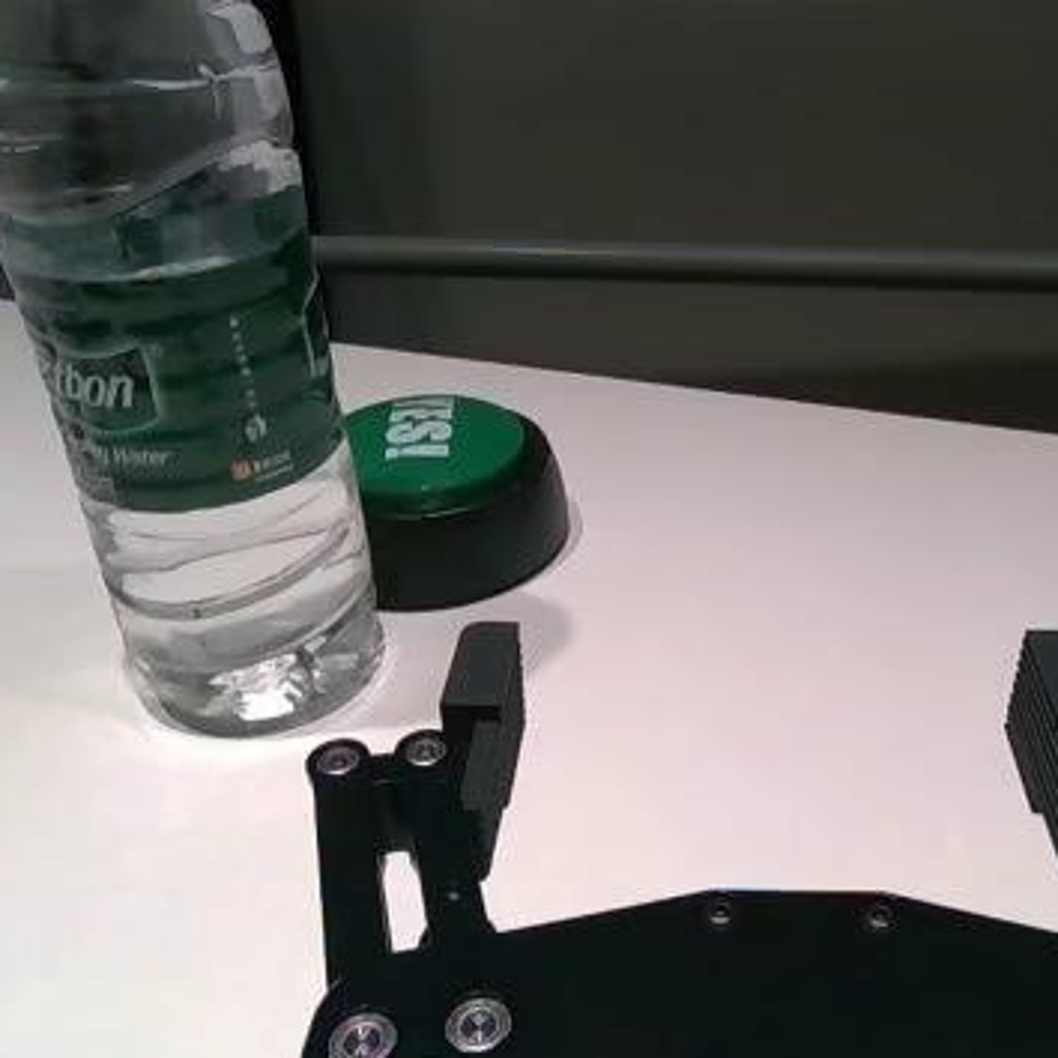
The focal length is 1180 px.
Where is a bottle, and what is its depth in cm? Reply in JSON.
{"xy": [109, 46], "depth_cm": 21.5}
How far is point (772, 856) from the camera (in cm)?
26.1
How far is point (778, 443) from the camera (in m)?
0.43
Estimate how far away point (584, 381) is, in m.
0.48
